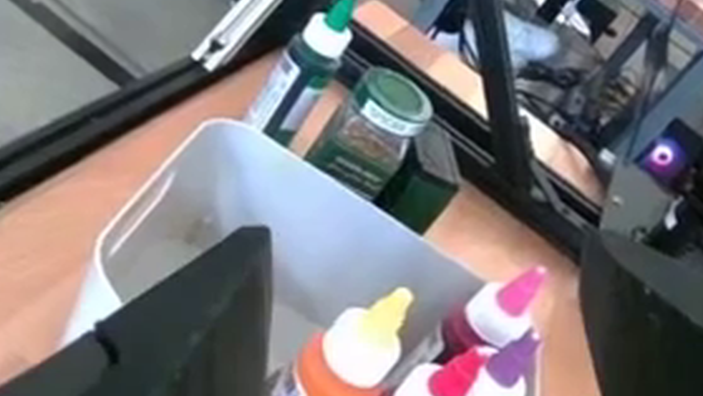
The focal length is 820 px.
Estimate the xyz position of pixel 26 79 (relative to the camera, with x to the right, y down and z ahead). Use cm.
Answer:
(-68.5, -25.1, 171.3)

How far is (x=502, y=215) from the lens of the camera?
2.101 feet

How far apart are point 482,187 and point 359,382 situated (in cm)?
35.6

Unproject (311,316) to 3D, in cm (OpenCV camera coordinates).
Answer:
(-2.2, 6.3, 44.8)

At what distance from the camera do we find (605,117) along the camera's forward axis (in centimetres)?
258.8

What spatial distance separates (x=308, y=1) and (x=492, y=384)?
1.229 feet

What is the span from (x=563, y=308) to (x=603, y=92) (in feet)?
7.389

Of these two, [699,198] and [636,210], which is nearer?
[699,198]

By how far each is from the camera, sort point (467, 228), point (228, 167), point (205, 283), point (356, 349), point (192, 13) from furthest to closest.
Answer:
1. point (192, 13)
2. point (467, 228)
3. point (228, 167)
4. point (356, 349)
5. point (205, 283)

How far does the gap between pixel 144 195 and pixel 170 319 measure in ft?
0.879

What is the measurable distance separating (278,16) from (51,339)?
33.0 cm

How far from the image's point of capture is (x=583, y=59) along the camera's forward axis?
286.1 cm

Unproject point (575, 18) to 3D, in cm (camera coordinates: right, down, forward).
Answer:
(92.8, -74.2, 332.7)

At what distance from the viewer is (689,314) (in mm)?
80

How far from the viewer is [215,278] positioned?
88 millimetres

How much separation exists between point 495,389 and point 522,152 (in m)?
0.321

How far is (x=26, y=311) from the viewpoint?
0.369 metres

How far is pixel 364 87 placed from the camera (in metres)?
0.446

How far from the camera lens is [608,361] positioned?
98mm

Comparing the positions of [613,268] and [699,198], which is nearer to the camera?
[613,268]

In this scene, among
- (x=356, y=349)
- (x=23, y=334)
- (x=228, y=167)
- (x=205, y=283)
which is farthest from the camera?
(x=228, y=167)

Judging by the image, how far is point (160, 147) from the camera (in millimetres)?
494

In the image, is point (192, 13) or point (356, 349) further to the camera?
point (192, 13)
